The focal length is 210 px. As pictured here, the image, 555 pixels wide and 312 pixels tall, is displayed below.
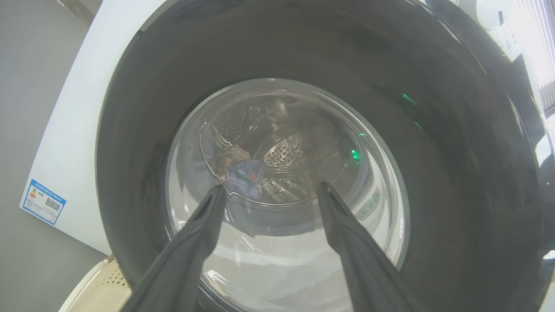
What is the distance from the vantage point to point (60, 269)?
0.40 metres
